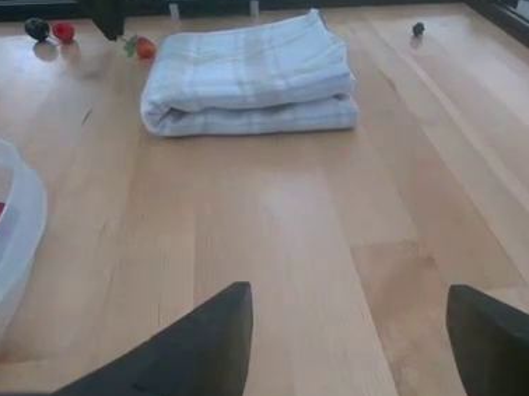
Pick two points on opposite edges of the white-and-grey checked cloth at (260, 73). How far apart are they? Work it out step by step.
True span ≈ 15.8 cm
Opposite edges: (149, 80), (348, 68)
Span in the image = √((348 − 149)² + (80 − 68)²) = 199 px
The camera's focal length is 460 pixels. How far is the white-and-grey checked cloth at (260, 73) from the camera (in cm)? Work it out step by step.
Distance = focal length × true span / span in the image = 460 × 15.8 / 199 = 36.5 cm
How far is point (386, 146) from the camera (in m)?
0.361
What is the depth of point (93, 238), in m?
0.282
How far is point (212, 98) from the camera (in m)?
0.353
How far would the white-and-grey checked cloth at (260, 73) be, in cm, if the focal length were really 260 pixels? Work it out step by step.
Distance = focal length × true span / span in the image = 260 × 15.8 / 199 = 20.6 cm
